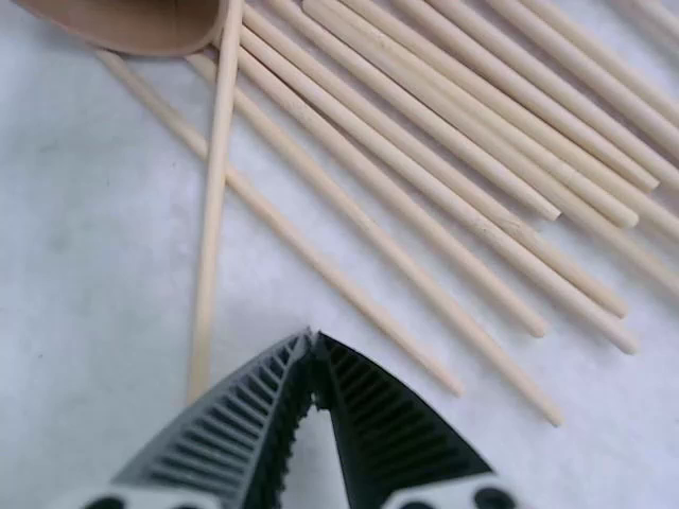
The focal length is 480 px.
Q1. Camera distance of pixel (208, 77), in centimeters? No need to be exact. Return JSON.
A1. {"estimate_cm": 16}

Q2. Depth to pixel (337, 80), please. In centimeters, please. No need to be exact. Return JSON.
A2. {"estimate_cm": 15}

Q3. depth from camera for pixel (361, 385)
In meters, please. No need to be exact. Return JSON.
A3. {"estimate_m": 0.10}

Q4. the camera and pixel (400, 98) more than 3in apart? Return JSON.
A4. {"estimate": true}

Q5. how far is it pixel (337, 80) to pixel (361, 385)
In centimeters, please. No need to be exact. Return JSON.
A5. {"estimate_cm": 9}

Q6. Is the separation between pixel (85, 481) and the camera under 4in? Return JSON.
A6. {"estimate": false}

